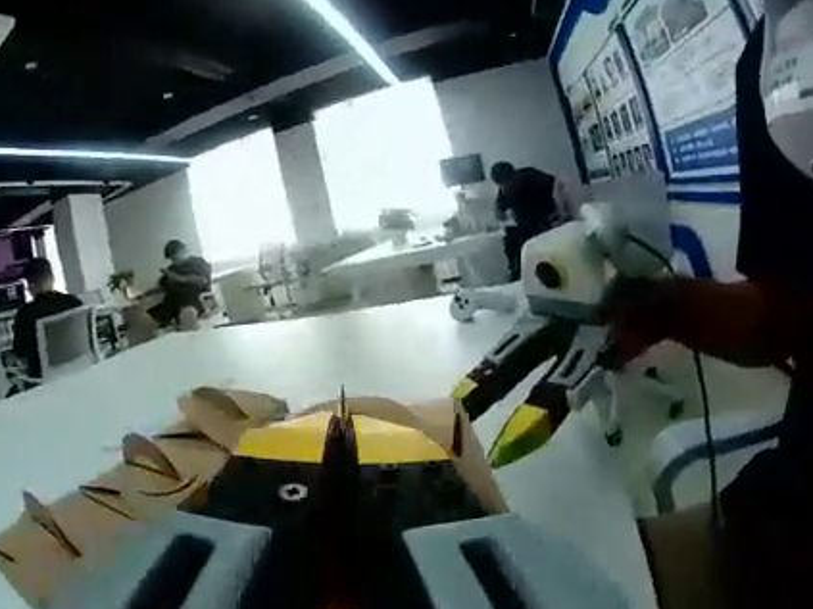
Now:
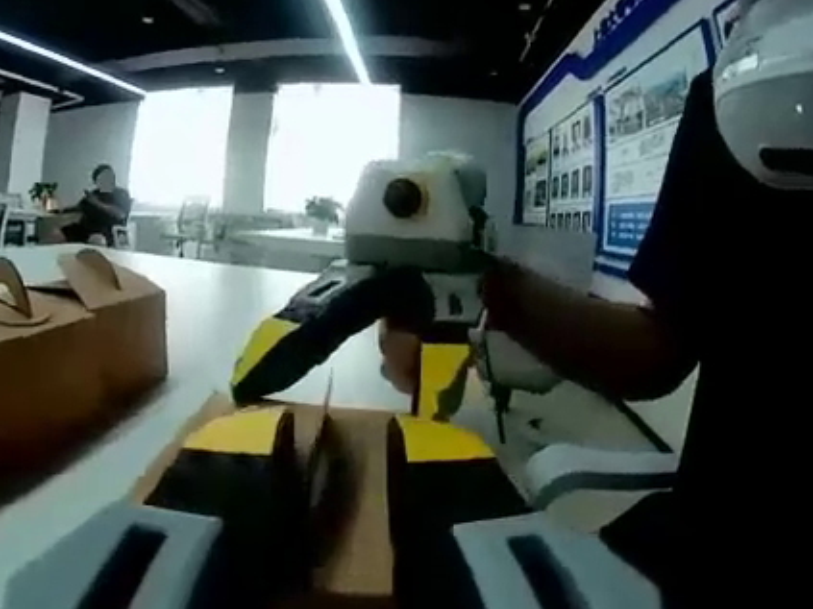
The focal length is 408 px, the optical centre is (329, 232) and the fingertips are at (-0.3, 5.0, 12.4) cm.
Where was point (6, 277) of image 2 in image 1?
[144, 450]
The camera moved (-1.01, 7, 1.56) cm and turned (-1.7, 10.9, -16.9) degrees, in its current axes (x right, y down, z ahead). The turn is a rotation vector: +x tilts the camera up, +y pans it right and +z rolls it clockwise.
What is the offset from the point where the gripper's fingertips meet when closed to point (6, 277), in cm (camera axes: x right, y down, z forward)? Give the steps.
Same point in image 1: (144, 450)
Lens distortion: too large to triangulate
Depth by eye ~ 20.0 cm
Right of the camera ~ -20.9 cm
Down from the camera ~ 2.9 cm
Offset = (right, down, depth) - fingertips = (-20.9, 2.9, 20.0) - (-0.3, 5.0, 12.4) = (-20.6, -2.1, 7.6) cm
Between the fingers? no
